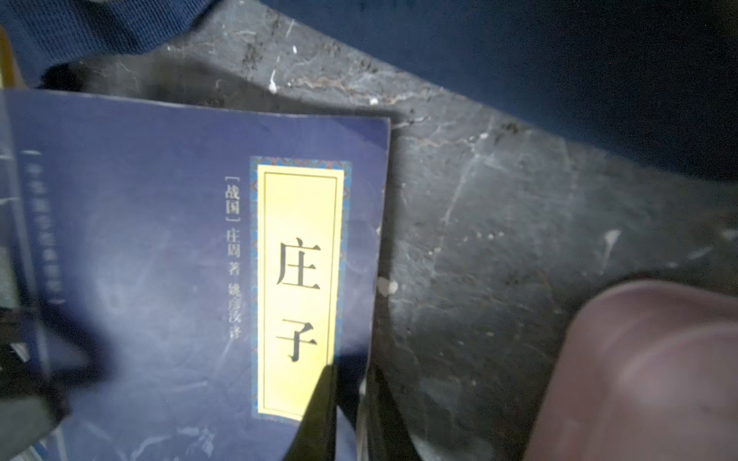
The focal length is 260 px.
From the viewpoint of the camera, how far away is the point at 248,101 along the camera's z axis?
0.106 m

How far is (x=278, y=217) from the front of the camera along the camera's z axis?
0.283 ft

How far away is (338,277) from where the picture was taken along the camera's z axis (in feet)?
0.284

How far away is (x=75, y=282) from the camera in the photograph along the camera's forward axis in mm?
97

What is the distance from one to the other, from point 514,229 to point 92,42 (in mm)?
162

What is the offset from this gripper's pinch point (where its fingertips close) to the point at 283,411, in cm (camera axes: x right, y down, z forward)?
(-2.5, 1.4, 0.4)

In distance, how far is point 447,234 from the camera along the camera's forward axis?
85 millimetres

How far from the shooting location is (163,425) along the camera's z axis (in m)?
0.104

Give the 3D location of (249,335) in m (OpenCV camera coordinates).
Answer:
(-0.038, 0.036, 0.095)

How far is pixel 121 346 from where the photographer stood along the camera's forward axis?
10.0cm

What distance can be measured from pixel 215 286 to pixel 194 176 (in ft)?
0.121

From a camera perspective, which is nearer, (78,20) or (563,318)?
(563,318)

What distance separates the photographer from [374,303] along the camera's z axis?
3.42 inches

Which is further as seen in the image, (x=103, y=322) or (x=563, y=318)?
(x=103, y=322)

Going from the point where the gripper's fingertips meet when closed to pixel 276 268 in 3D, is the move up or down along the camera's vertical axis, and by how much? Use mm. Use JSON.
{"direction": "up", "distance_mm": 38}

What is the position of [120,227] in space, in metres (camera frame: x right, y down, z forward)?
(-0.083, -0.001, 0.092)

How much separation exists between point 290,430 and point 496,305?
8.6cm

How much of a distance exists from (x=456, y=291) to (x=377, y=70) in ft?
0.242

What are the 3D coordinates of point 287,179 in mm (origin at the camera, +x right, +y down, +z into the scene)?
(-21, -15, 83)

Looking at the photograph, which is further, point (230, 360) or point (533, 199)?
point (230, 360)

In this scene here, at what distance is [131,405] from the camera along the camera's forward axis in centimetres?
10.4

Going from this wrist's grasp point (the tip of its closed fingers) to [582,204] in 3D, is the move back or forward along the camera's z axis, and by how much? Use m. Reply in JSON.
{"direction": "back", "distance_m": 0.023}

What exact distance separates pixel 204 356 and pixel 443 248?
0.096 m

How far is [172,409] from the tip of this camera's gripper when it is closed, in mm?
74

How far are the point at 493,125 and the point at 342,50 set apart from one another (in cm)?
5.6
